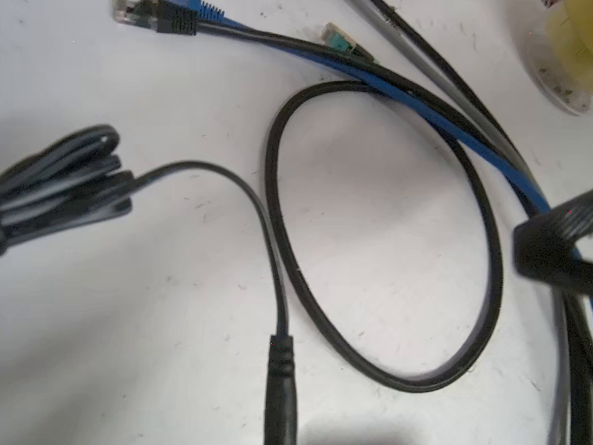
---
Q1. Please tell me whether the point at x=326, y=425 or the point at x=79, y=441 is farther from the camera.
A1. The point at x=326, y=425

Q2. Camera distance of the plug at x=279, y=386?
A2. Approximately 3.5 inches

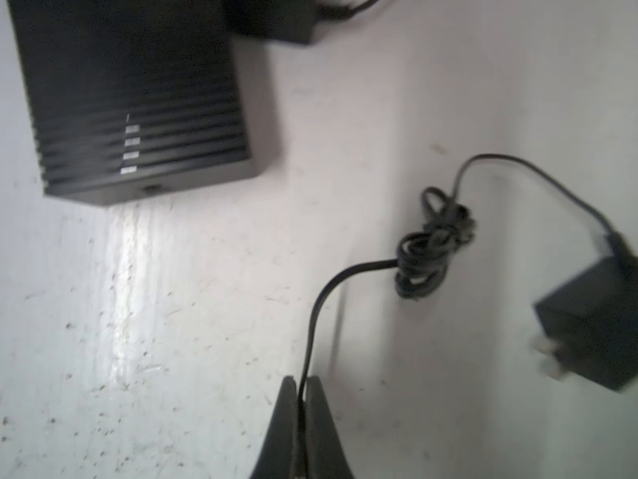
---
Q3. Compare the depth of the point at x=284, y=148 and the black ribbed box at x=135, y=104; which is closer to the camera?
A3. The black ribbed box at x=135, y=104

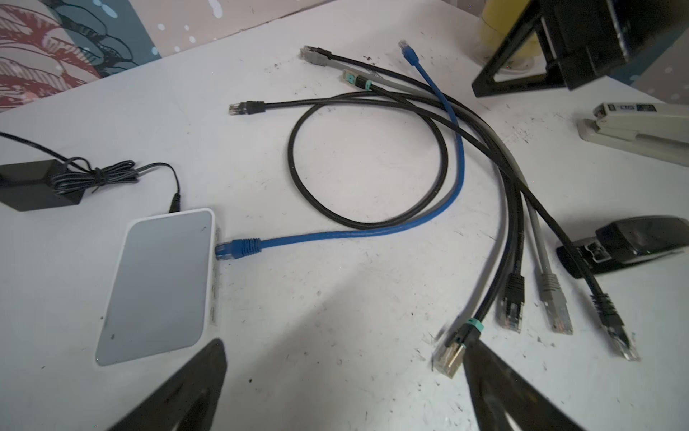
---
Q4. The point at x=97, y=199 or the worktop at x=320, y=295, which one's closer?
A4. The worktop at x=320, y=295

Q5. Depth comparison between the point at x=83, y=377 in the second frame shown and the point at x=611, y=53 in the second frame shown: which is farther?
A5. The point at x=611, y=53 in the second frame shown

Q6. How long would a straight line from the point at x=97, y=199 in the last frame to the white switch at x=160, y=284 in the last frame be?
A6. Approximately 5.4 inches

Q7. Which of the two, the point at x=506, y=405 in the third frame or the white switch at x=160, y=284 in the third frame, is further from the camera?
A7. The white switch at x=160, y=284 in the third frame

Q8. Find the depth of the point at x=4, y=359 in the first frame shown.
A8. Approximately 5.0 inches

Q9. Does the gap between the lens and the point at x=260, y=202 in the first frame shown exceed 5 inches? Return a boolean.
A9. True

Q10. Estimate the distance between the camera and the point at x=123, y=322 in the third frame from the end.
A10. Approximately 5.8 inches

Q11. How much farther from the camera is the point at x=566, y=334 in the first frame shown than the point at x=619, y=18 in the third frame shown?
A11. 5.3 inches

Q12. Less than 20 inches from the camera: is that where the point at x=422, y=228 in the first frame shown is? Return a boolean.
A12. True

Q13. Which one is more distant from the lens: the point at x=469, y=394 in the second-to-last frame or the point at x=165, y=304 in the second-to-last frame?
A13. The point at x=469, y=394 in the second-to-last frame

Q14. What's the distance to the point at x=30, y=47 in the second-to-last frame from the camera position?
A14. Approximately 3.0 inches

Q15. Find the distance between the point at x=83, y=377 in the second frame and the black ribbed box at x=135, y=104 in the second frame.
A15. Approximately 4.1 inches

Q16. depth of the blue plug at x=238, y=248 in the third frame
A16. Approximately 7.8 inches

